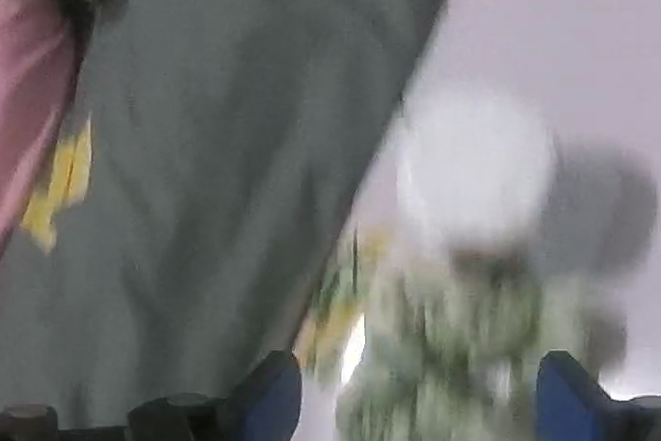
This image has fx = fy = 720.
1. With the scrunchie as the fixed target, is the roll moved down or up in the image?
down
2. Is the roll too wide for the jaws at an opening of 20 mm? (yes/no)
yes
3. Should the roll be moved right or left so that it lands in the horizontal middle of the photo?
left
